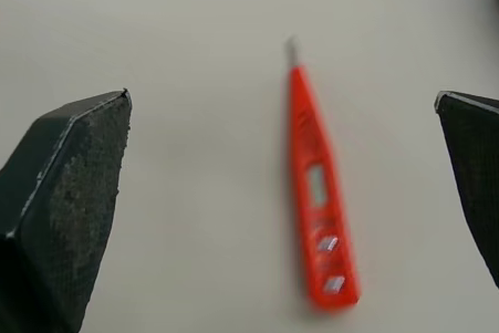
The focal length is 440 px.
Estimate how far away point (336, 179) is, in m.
0.17
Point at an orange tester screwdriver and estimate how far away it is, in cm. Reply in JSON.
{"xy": [332, 280], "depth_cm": 15.5}
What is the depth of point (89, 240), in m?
0.07
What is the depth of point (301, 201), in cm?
17.1
